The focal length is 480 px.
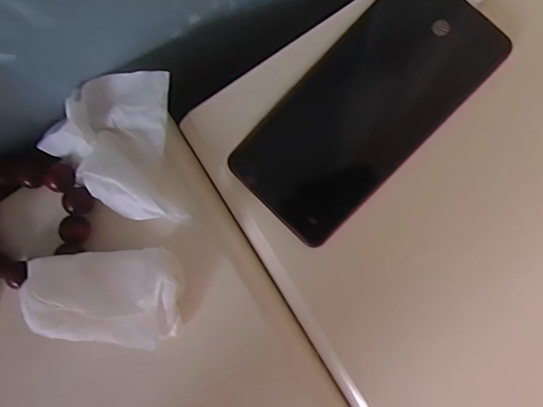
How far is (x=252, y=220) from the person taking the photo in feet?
0.983

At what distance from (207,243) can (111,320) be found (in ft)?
0.246

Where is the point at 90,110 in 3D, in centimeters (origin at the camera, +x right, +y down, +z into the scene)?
(-11.5, -5.9, 30.0)

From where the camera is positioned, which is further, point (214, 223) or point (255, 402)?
point (255, 402)

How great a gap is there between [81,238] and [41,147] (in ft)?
0.203

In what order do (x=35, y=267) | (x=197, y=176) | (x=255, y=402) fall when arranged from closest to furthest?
(x=35, y=267) < (x=197, y=176) < (x=255, y=402)

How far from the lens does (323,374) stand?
0.303 m

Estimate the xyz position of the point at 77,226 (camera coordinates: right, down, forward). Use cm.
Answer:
(-12.6, 1.5, 30.8)

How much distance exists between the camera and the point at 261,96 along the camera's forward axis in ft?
1.010

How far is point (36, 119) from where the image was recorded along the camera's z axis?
284mm

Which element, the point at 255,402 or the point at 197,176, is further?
the point at 255,402

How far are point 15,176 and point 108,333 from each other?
0.118 metres

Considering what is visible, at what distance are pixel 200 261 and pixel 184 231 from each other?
2.2cm

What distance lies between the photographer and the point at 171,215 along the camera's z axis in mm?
284

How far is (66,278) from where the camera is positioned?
0.287 metres

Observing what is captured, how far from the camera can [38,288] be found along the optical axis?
277 mm

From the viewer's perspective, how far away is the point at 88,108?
29.9 centimetres

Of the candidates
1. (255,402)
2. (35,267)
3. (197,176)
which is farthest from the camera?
(255,402)

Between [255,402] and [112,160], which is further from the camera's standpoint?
[255,402]

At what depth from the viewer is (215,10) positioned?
0.297m

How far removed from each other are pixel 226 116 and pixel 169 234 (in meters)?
0.083

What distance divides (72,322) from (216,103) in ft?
0.526

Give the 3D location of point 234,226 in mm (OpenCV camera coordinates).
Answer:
(-25, 15, 313)
